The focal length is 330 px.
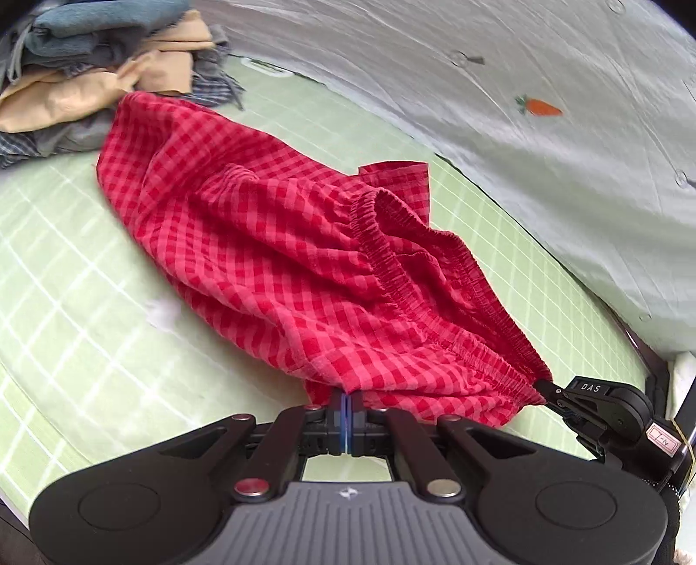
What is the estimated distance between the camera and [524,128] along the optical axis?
15.23 inches

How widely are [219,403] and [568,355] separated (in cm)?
46.1

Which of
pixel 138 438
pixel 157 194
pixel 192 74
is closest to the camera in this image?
pixel 138 438

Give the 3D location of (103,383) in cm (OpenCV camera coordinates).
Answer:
(-17.9, 4.6, 18.9)

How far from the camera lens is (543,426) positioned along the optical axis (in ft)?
1.086

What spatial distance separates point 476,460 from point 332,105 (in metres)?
0.503

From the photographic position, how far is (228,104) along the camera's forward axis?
34.4cm

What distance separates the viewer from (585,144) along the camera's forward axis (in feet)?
1.138

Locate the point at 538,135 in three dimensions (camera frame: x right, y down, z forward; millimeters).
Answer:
(296, -285, 381)

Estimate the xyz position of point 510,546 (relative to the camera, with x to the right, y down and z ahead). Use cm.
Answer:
(2.8, 3.8, 4.0)

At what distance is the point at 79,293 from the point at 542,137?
1.993 ft

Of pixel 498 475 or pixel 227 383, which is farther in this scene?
pixel 227 383

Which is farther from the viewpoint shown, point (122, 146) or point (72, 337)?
point (122, 146)

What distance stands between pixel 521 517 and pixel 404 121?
55.6 cm

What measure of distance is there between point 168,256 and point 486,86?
1.590 feet

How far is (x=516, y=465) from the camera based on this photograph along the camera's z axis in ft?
0.207

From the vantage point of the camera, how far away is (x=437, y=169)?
44.6cm

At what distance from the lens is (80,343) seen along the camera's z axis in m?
0.190

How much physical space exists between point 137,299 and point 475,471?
0.255 m

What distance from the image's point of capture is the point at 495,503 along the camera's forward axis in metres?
0.052

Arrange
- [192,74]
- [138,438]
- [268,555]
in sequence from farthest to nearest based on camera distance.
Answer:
[192,74], [138,438], [268,555]

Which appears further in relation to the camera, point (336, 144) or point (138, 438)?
point (336, 144)

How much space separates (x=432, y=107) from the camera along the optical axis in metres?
0.430
